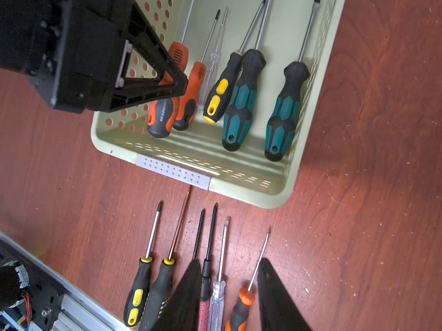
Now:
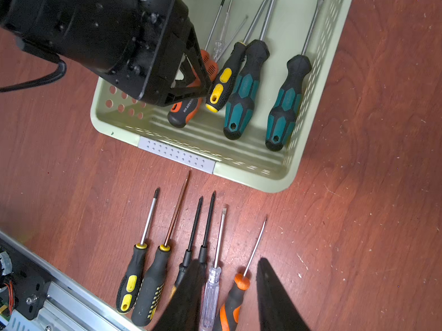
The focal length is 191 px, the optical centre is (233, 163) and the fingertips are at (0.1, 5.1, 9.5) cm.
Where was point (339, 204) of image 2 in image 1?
[346, 214]
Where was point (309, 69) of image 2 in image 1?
[306, 76]
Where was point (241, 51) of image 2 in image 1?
[237, 61]
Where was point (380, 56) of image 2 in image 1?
[383, 56]
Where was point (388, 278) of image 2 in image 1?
[403, 293]
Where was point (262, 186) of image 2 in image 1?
[259, 202]
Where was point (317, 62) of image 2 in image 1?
[314, 67]
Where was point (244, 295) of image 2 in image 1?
[249, 310]
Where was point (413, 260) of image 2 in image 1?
[431, 274]
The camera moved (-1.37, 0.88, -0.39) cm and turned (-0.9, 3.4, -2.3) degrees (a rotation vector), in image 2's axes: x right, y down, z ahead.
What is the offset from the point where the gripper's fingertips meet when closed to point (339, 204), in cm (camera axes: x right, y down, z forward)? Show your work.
In image 1: (346, 214)
Lens distortion: small
Corrected for the turn = (346, 214) rotated by (0.9, -3.4, 2.3) degrees = (329, 213)
Shift in x = 329 − 339 = -10 px
Pixels from centre = 329 − 233 = 96 px
Depth = (focal length × move right − pixels from centre × move ahead) / shift = (191 × (-1.37) − 96 × (-0.39)) / (-10) = (-261.67 − (-37.44)) / (-10) = -224.23 / (-10) = 22.4 cm
Right of the camera ≈ 12.4 cm
Down from the camera ≈ 4.5 cm
Offset = (right, down, depth) − fingertips = (12.4, 4.5, 22.4) − (0.1, 5.1, 9.5) = (12.3, -0.6, 12.9) cm
Between the fingers? no
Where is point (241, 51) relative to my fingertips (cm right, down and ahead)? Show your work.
In image 1: (237, 61)
Lens distortion: small
Corrected for the turn = (237, 61) rotated by (0.9, -3.4, 2.3) degrees = (230, 57)
Shift in x = 230 − 241 = -11 px
Pixels from centre = 230 − 233 = -3 px
Depth = (focal length × move right − pixels from centre × move ahead) / shift = (191 × (-1.37) − (-3) × (-0.39)) / (-11) = (-261.67 − 1.17) / (-11) = -262.84 / (-11) = 23.9 cm
Right of the camera ≈ 1.0 cm
Down from the camera ≈ -13.0 cm
Offset = (right, down, depth) − fingertips = (1.0, -13.0, 23.9) − (0.1, 5.1, 9.5) = (0.9, -18.1, 14.4) cm
Between the fingers? no
